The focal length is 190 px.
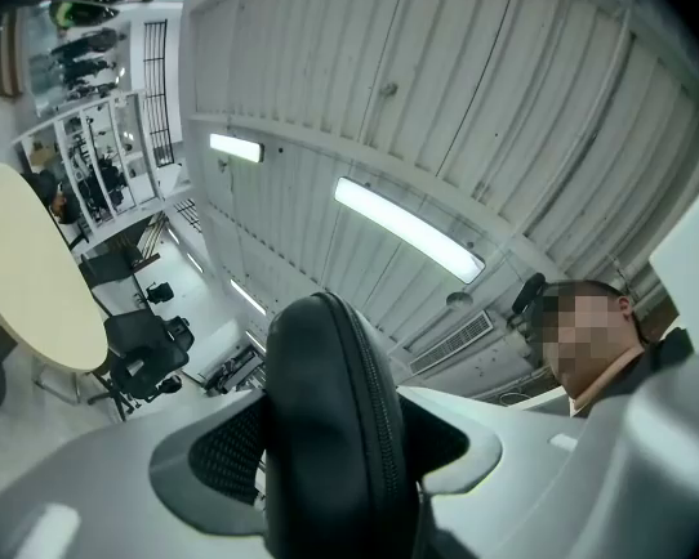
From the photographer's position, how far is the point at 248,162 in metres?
2.396

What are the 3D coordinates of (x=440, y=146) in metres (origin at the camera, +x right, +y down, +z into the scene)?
(0.684, -0.990, 1.256)

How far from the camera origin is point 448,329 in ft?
6.707

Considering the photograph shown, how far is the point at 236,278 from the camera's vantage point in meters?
5.014

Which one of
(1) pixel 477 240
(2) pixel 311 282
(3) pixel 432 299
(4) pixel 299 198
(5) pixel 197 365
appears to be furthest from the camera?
(5) pixel 197 365

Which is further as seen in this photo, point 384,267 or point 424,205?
point 384,267

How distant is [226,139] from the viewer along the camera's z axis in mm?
1826

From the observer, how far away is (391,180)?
1586 millimetres

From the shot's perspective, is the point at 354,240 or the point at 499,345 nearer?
the point at 499,345

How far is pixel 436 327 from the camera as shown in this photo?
2.129 metres

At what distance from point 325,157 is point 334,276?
1.480 meters

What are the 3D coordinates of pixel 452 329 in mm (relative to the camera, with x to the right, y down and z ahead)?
(1144, 533, 2013)

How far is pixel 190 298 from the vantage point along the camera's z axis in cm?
501.2

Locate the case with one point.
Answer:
(334,463)

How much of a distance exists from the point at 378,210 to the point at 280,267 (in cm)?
229.4

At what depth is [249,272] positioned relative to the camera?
431.0 centimetres

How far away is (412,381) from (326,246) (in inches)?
84.39

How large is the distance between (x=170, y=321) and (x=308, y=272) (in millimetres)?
1983
